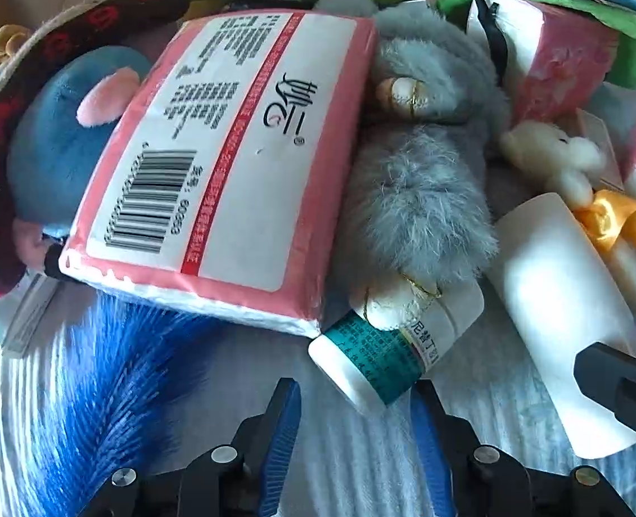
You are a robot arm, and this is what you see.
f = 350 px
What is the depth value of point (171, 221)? The camera is 3.3 inches from point (171, 221).
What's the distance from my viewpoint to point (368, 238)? Looks like 3.7 inches.
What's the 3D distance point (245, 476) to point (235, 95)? Looks like 4.0 inches.
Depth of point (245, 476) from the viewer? I'd estimate 2.6 inches.
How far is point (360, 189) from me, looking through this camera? Around 3.9 inches.
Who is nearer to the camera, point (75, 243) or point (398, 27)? Pretty sure it's point (75, 243).
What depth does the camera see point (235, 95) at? Roughly 3.7 inches from the viewpoint.
